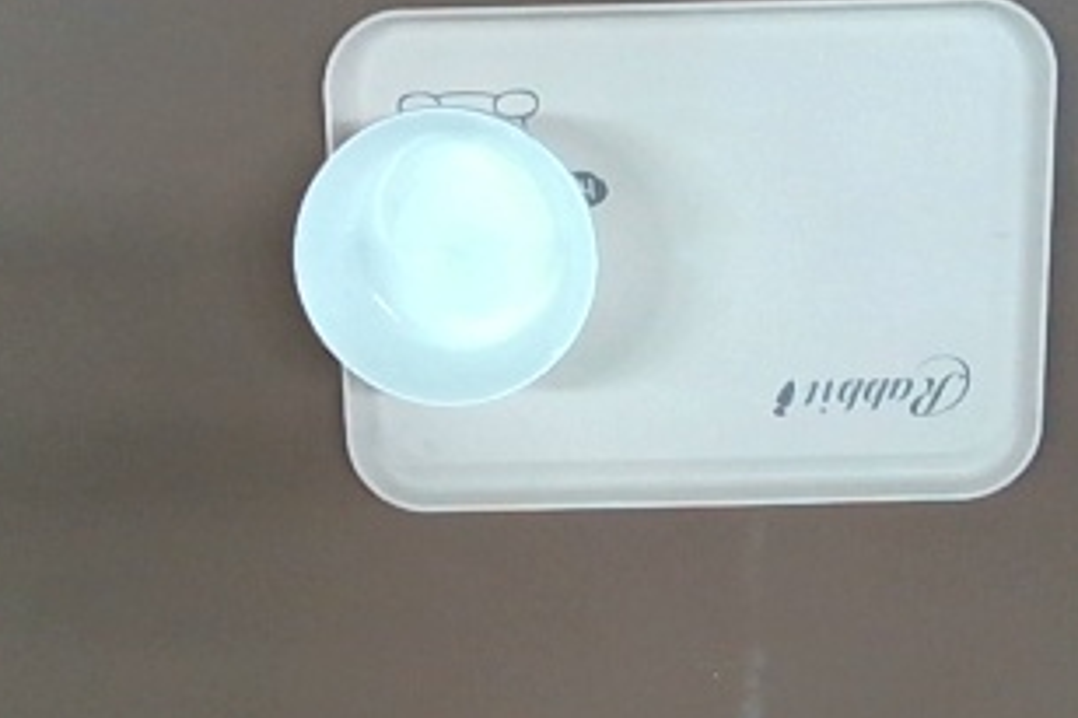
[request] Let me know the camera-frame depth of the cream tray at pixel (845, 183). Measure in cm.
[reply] Maybe 58.2 cm.
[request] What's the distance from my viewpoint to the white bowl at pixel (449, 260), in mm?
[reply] Roughly 574 mm.
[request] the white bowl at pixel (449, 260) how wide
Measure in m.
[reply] About 0.120 m, judging by the image.
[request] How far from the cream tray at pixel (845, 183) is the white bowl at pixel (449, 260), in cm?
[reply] Just about 17.2 cm.
